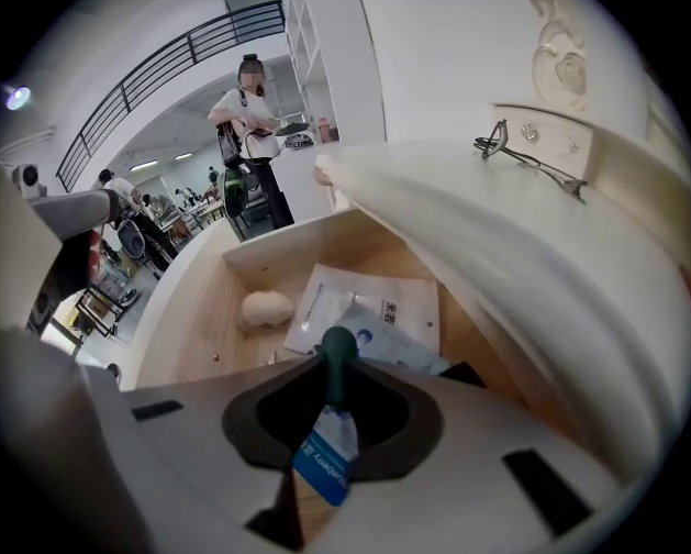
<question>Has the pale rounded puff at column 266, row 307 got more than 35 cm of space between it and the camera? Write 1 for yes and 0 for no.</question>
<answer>0</answer>
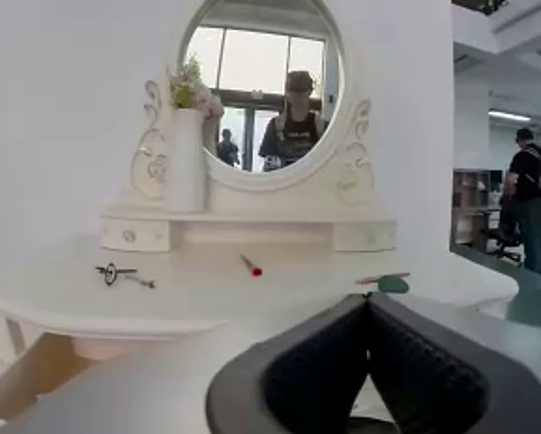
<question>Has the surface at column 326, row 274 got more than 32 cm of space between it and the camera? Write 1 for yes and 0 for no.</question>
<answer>1</answer>
